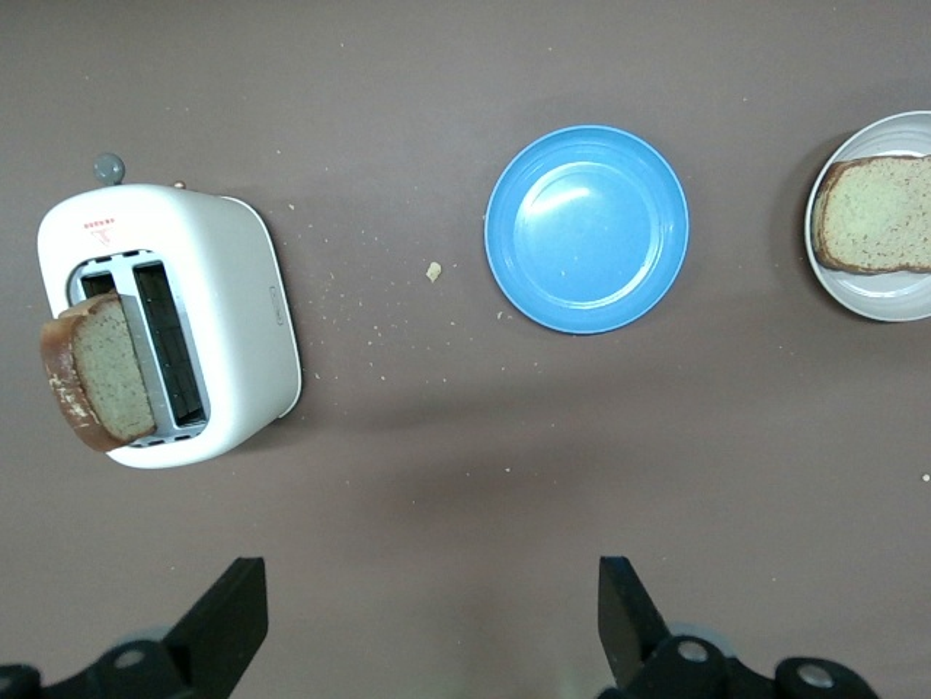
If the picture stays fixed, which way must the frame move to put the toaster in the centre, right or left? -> Left
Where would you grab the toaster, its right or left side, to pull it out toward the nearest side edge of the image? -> Left
